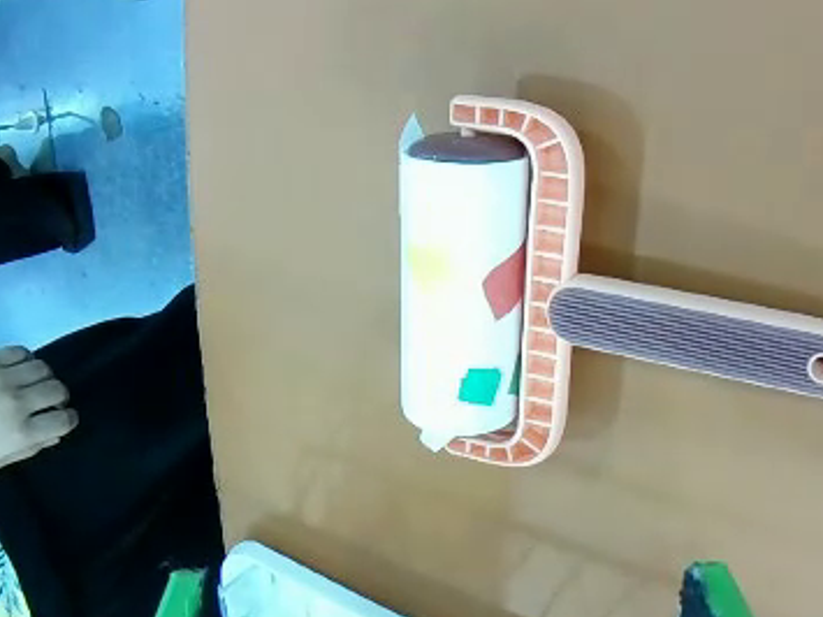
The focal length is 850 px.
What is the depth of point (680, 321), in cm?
26.3
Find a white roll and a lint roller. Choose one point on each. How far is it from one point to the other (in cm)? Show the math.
White roll: pixel (462, 184), depth ~ 25.9 cm
Lint roller: pixel (497, 300), depth ~ 27.9 cm
Gap in the image plane ~ 3.7 cm
Depth gap = 27.9 - 25.9 = 2.0 cm
Total distance = sqrt(gap in the image plane**2 + depth gap**2) = sqrt(3.7**2 + 2.0**2) = 4.2 cm
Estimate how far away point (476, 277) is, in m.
0.273
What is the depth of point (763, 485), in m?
0.294
